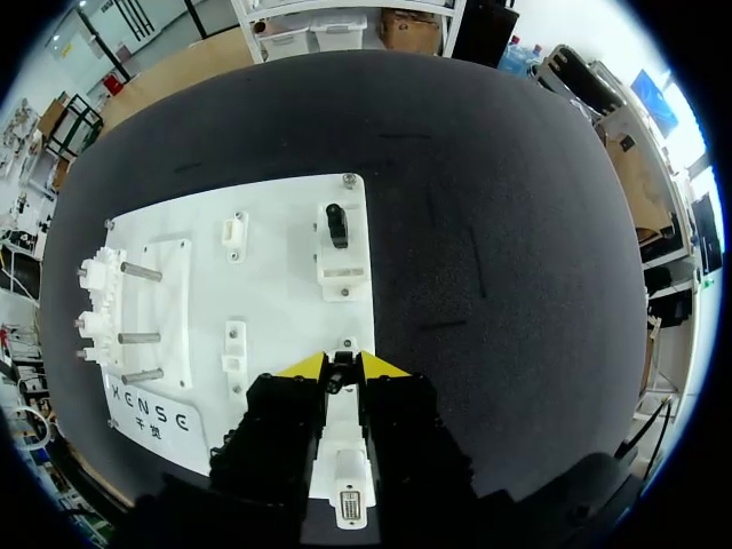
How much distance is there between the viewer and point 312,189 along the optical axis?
170 mm

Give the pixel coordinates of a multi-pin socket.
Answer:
[349, 503]

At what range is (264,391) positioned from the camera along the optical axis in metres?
0.077

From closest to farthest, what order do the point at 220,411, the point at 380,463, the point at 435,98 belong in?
1. the point at 380,463
2. the point at 220,411
3. the point at 435,98

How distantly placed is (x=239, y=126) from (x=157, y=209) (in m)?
0.117

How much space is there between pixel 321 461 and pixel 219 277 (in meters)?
0.153

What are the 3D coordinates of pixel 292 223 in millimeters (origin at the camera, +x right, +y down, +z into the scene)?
(-42, -31, 165)

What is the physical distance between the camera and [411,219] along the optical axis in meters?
0.173

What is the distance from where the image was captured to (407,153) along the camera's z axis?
18.6 centimetres

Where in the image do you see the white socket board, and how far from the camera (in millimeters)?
(287, 263), 159 millimeters

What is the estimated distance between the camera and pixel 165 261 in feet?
0.507

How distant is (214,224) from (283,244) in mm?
63

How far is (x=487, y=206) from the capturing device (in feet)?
0.576

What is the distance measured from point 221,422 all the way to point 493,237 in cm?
25.7

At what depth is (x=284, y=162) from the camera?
18.5 cm

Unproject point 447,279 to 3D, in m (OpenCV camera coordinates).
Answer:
(0.068, 0.009, 0.164)

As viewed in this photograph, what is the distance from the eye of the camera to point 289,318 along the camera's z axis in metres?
0.152

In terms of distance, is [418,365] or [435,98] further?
[435,98]

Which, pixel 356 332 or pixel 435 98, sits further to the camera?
pixel 435 98

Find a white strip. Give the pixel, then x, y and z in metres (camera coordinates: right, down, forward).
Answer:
[344,459], at (-0.004, 0.102, 0.099)
